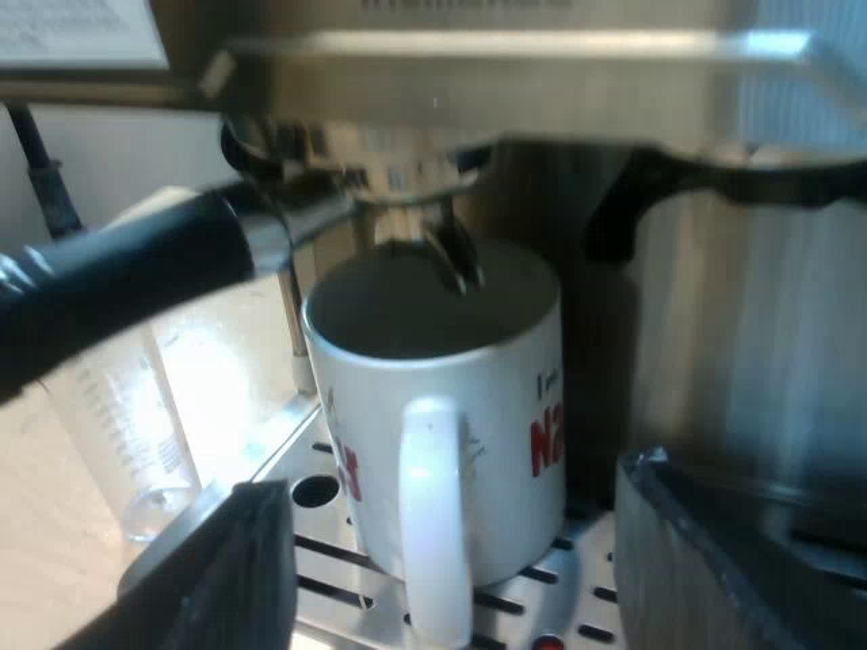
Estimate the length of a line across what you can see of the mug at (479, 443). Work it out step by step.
True size ≈ 7.4 cm
Endpoints: (336, 449), (562, 440)
Size in the image = √((562 − 336)² + (449 − 440)²) = 226 px
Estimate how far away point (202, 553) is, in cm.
9.1
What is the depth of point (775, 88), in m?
0.127
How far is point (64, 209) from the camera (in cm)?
106.6
